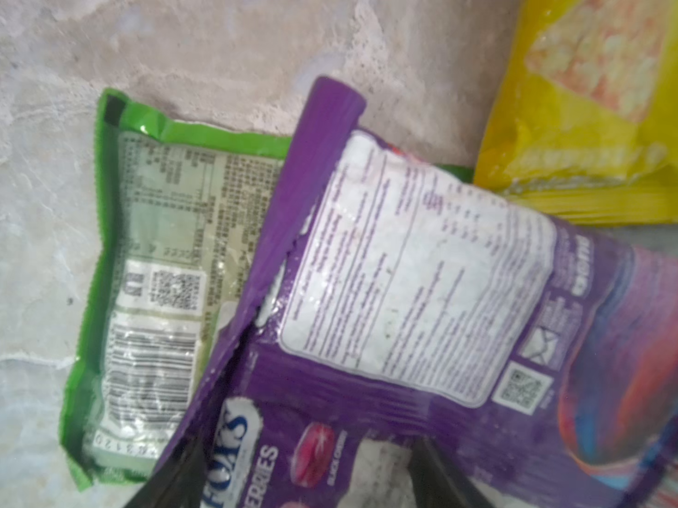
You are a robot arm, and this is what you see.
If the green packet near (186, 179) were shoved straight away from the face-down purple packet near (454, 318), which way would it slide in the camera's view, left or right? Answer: Left.
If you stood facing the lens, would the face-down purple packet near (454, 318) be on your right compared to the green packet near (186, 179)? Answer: No.
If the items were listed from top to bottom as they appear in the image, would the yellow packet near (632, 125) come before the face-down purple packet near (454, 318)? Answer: Yes.
